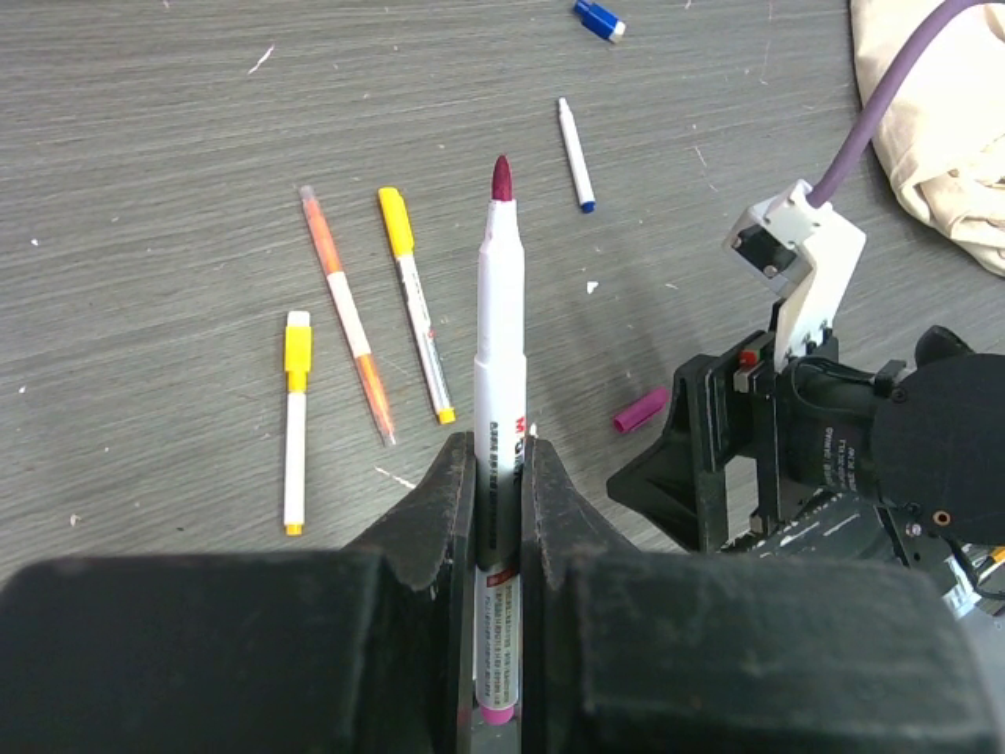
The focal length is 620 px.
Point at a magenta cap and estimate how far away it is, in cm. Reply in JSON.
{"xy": [650, 404], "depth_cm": 40.0}
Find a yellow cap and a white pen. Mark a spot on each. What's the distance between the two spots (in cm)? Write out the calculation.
Yellow cap: at (393, 204), depth ≈ 35.6 cm
White pen: at (500, 362), depth ≈ 11.2 cm
Gap in the image plane ≈ 11.7 cm
Depth gap = 35.6 - 11.2 = 24.4 cm
Total distance = √(gap in the image plane² + depth gap²) = √(11.7² + 24.4²) = 27.1 cm
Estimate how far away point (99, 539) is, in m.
0.283
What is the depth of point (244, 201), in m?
0.336
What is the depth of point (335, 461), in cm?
32.8
